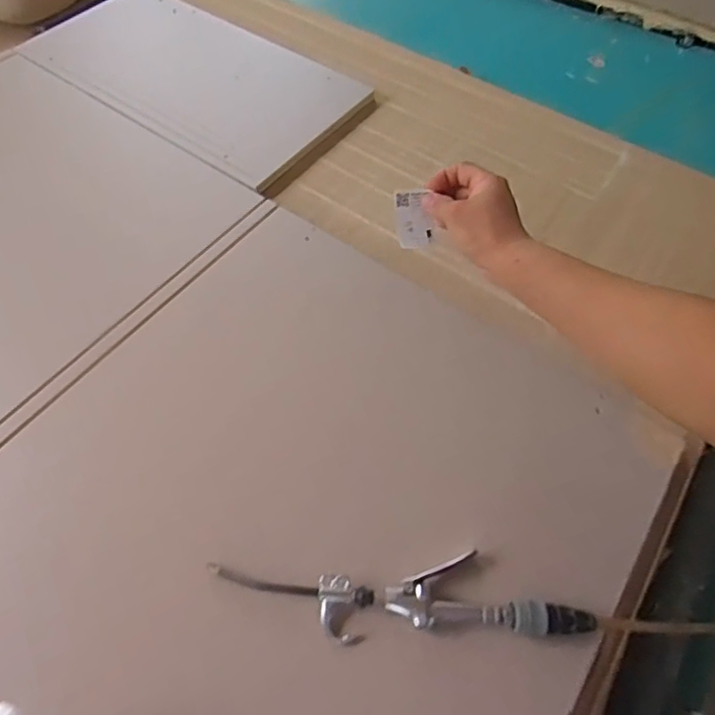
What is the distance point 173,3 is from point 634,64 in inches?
36.80

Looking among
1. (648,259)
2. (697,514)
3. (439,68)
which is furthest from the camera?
(439,68)

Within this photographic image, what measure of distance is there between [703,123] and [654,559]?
83.2 centimetres

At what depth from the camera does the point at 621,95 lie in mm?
1165

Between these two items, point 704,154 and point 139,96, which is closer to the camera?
point 139,96

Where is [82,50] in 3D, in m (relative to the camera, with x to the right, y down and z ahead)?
(-0.493, -0.550, 0.959)

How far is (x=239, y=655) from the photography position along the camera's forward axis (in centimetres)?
52.8

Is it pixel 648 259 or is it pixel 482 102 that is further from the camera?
pixel 482 102

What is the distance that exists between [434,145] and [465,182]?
40.2 centimetres

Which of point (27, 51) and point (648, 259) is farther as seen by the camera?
point (27, 51)

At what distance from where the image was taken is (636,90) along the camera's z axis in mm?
1136

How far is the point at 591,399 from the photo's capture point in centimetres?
67.8

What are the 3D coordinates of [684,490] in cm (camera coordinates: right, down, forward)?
(32.4, 13.1, 59.2)

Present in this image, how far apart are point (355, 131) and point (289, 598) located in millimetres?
709

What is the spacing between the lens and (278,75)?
3.107 feet

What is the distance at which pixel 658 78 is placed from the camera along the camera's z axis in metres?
1.093

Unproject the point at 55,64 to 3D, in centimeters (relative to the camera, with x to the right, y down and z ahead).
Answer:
(-52.7, -51.1, 93.3)

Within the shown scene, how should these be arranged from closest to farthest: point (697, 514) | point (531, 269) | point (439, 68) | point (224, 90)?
1. point (531, 269)
2. point (697, 514)
3. point (224, 90)
4. point (439, 68)

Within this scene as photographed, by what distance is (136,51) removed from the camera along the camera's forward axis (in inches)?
38.17

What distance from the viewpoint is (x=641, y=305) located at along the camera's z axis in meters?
0.408

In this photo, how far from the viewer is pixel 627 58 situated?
115.8cm

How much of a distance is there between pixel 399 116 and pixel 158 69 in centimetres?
42.8

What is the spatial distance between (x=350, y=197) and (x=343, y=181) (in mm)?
34
